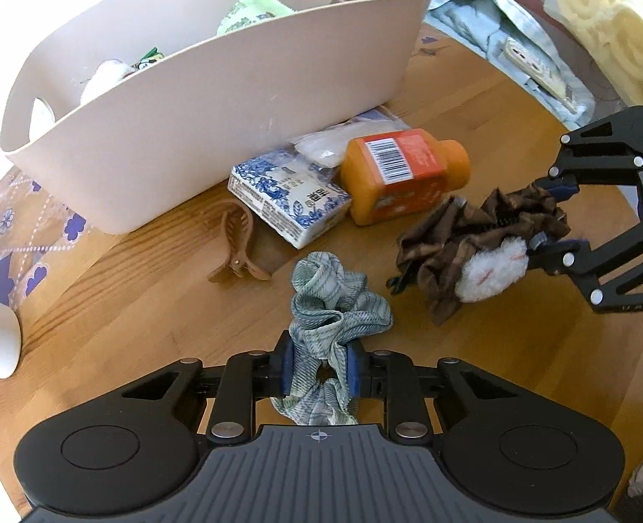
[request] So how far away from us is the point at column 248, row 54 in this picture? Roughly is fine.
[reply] 11 cm
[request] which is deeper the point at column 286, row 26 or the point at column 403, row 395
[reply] the point at column 286, row 26
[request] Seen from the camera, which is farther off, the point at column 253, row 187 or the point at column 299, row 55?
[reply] the point at column 253, row 187
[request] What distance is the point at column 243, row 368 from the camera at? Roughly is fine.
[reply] 9 cm
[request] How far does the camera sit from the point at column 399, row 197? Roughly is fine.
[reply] 17 cm
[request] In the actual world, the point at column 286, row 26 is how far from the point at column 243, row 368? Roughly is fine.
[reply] 13 cm
